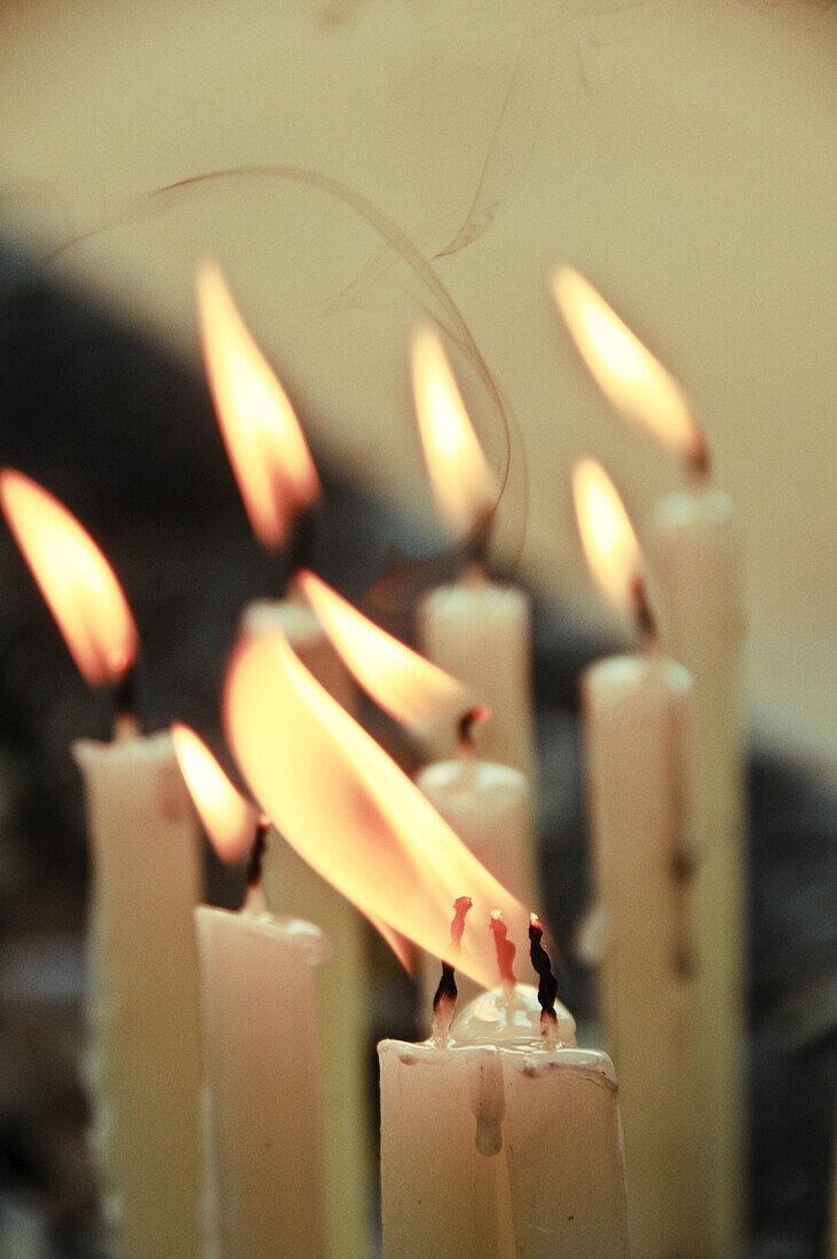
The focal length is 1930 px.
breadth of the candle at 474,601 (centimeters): 2
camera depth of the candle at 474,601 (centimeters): 35
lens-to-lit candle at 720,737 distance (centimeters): 35
